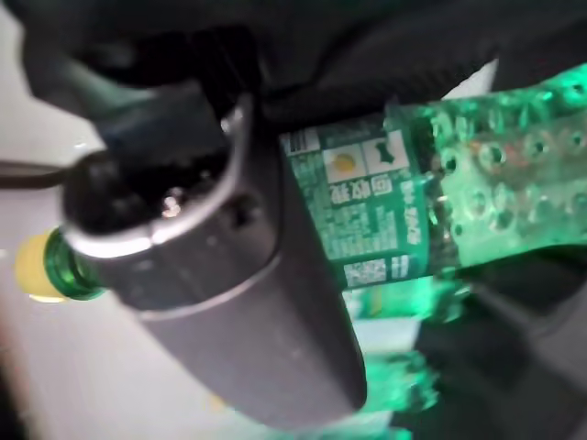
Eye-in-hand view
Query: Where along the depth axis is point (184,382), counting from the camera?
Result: roughly 0.260 metres
